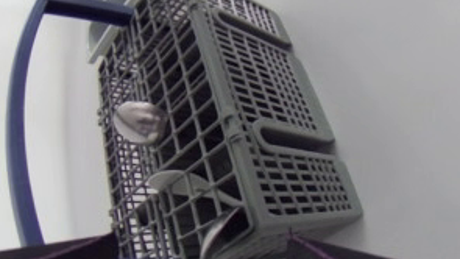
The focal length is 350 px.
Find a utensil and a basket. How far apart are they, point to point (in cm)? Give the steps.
Utensil: at (139, 117), depth ≈ 21.5 cm
Basket: at (198, 60), depth ≈ 21.8 cm
Offset in the image plane ≈ 5.2 cm
Depth offset = 21.8 - 21.5 = 0.3 cm
Straight-line distance = √(offset in the image plane² + depth offset²) = √(5.2² + 0.3²) = 5.2 cm
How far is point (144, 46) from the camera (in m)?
0.260
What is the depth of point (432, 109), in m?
0.209
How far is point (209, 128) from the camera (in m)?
0.194
